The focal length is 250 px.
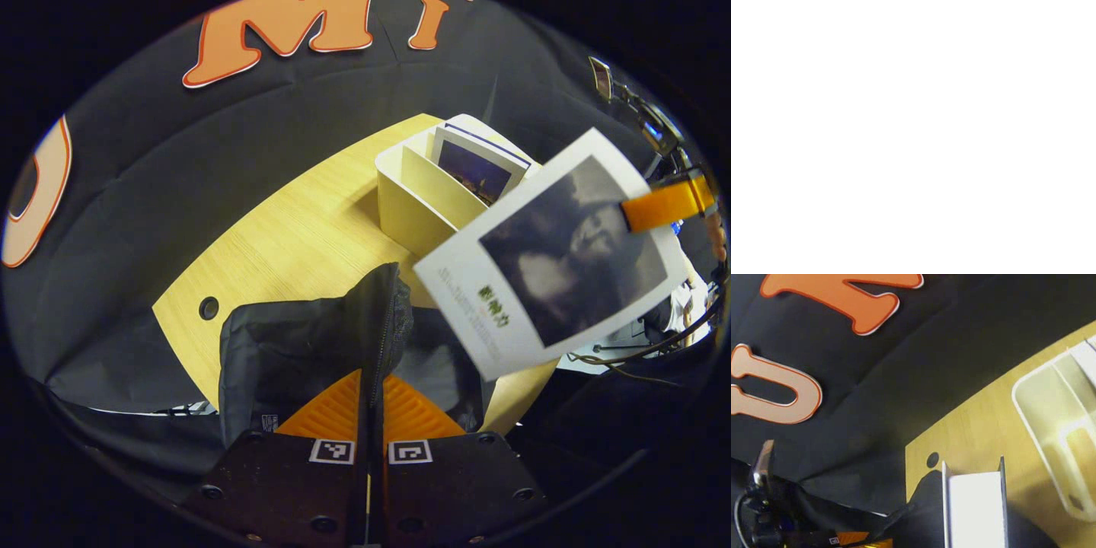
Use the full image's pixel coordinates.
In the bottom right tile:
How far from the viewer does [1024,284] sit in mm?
432

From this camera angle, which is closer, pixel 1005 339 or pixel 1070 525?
pixel 1070 525

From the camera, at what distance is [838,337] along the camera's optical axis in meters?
0.50

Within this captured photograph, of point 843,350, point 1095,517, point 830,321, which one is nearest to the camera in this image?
point 1095,517

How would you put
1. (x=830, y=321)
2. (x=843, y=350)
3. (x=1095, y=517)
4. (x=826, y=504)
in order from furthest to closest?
(x=826, y=504)
(x=843, y=350)
(x=830, y=321)
(x=1095, y=517)

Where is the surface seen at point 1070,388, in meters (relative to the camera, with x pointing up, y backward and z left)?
(0.053, -0.332, -0.240)

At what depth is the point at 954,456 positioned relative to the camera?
2.211 feet

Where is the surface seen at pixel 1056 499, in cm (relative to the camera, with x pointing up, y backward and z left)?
(-17.9, -37.1, -26.1)

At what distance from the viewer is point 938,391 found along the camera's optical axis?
2.306 feet

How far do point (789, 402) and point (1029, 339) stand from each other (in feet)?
2.18

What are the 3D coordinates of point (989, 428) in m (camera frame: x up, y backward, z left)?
(-0.048, -0.621, -0.197)

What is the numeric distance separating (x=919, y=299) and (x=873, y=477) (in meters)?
0.81

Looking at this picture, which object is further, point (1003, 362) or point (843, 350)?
point (1003, 362)

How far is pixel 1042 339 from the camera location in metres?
0.58

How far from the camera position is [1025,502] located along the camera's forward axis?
42.1cm

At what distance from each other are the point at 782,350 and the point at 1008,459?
59.4cm

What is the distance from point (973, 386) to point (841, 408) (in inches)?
15.14

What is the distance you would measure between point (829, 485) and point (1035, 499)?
2.866ft

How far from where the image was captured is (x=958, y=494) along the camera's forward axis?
118 millimetres

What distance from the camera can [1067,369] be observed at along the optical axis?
33.1 cm

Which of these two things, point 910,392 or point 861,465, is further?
point 861,465

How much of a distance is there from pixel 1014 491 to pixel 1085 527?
7.21 inches

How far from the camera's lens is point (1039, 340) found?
579 millimetres
